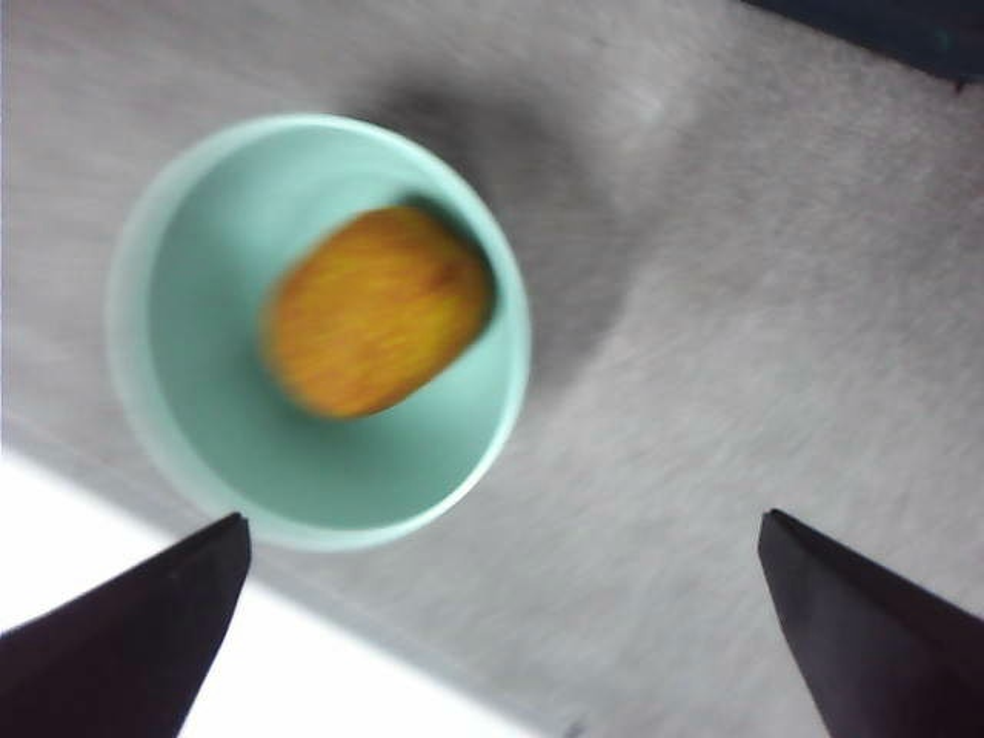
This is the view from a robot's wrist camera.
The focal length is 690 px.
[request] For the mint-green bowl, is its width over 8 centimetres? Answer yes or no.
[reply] Yes
